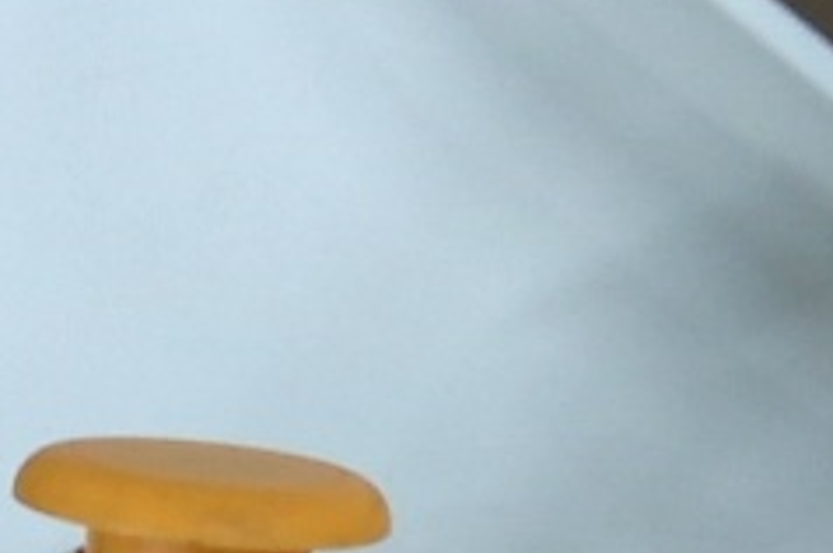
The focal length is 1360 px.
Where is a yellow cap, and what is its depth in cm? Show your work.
Location: (190, 523)
Opposite edges: (45, 512), (383, 536)
Apparent span = √((383 − 45)² + (536 − 512)²) = 339 px
True span ≈ 3.6 cm
Distance = focal length × true span / apparent span = 1360 × 3.6 / 339 = 14.4 cm
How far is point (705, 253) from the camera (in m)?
0.228
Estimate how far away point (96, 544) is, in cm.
14.3
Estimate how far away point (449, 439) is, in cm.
24.3
